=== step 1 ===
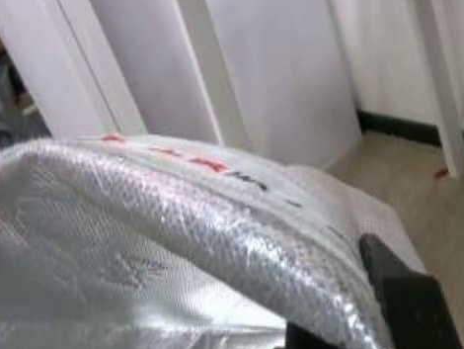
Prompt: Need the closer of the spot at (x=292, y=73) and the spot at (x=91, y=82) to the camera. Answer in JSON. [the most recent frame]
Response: {"answer": "spot at (x=91, y=82)"}

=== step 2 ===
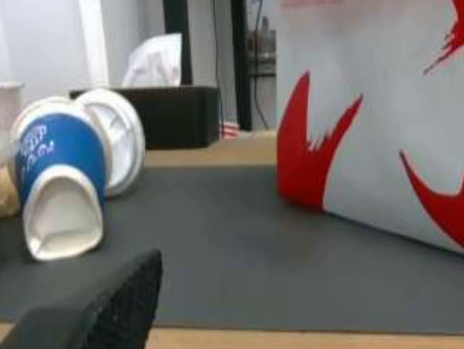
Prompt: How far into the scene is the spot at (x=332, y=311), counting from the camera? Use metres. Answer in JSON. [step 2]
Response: {"answer_m": 0.25}

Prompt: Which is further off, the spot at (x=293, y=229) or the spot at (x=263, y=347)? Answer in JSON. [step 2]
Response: {"answer": "spot at (x=293, y=229)"}

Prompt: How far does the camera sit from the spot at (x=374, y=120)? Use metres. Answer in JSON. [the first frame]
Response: {"answer_m": 1.53}

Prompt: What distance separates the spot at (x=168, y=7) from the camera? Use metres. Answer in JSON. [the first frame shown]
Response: {"answer_m": 1.28}

